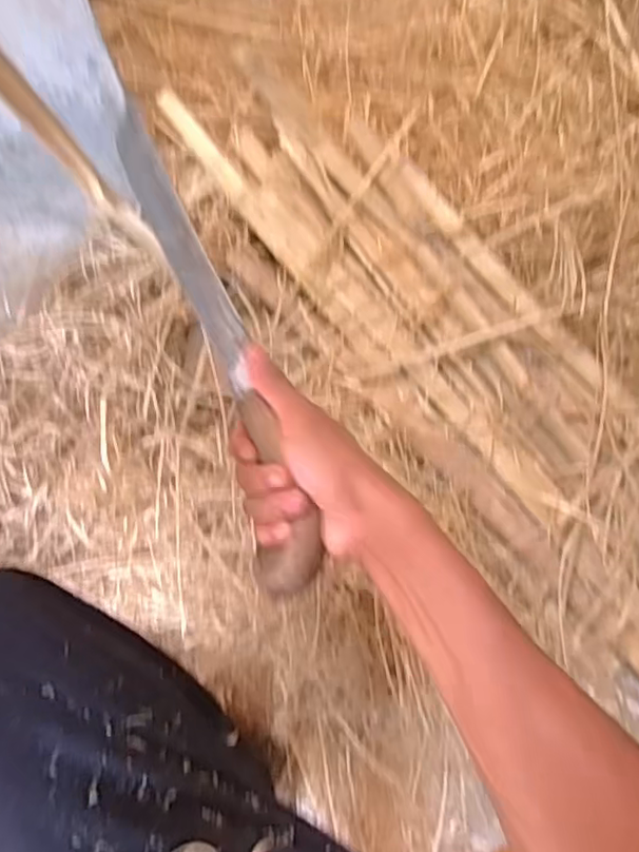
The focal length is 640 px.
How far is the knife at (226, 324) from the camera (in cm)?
43.2
